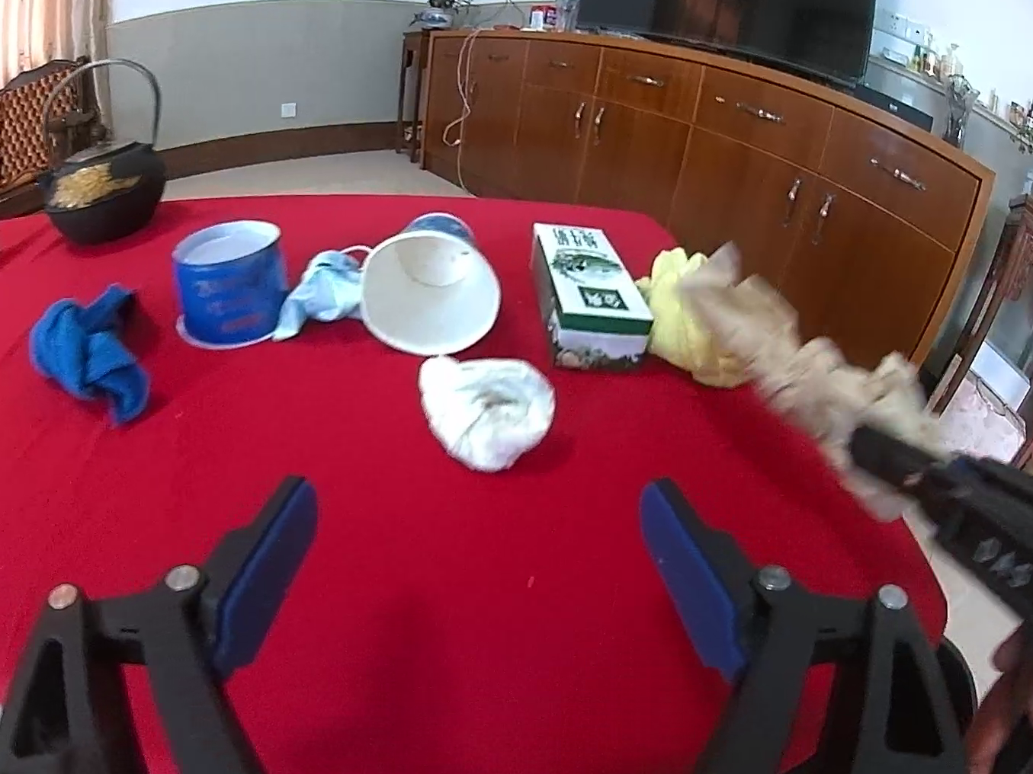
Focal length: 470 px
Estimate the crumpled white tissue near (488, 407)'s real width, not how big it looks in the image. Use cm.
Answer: Approximately 5.5 centimetres.
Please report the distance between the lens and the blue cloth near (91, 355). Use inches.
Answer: It's 7.2 inches away.
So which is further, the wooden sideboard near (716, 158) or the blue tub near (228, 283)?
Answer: That's the wooden sideboard.
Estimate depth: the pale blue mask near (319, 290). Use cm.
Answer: Close to 25.2 centimetres.
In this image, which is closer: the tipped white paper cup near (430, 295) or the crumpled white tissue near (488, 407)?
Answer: The crumpled white tissue is the nearer one.
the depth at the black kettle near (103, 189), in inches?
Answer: I'd say 12.5 inches.
